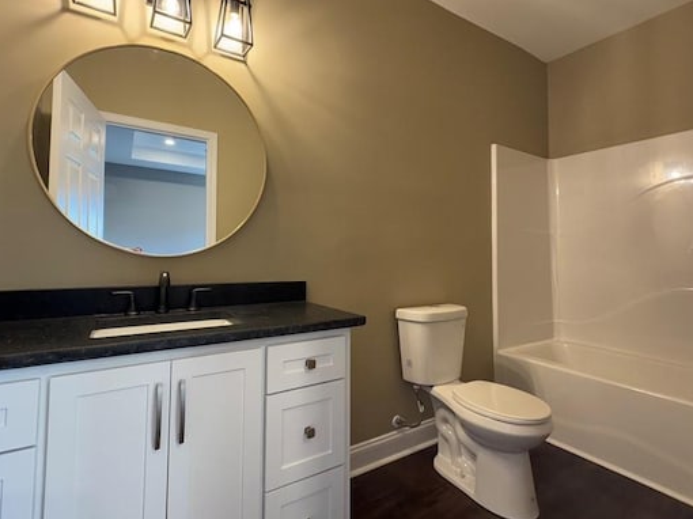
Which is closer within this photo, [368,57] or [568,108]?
[368,57]

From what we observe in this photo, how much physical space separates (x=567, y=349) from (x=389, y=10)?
8.59ft

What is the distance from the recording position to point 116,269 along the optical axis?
133 cm

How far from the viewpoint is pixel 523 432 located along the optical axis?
5.10 ft

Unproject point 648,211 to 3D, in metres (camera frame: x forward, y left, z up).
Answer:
(2.44, -1.97, 0.33)

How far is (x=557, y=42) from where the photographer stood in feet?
8.82

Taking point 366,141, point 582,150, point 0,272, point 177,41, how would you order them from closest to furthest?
point 0,272
point 177,41
point 366,141
point 582,150

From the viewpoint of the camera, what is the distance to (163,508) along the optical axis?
98 centimetres

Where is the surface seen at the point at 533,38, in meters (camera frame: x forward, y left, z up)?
(2.64, -1.36, 1.63)

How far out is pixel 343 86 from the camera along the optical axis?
1.87 m

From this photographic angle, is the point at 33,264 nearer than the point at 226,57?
Yes

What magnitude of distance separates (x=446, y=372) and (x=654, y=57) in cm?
248

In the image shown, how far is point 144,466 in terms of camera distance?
0.95m

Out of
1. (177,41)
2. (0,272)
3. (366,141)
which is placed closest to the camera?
(0,272)

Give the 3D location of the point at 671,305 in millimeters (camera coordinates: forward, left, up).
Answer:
(2346, -1995, -268)

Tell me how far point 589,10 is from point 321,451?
2990 millimetres

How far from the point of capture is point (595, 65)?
2669 mm

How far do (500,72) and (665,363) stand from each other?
217cm

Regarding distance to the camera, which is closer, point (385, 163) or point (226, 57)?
point (226, 57)

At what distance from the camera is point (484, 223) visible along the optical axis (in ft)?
8.22

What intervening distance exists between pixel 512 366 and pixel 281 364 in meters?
1.88

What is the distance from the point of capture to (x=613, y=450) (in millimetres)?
2057

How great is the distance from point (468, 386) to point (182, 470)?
1.38 m
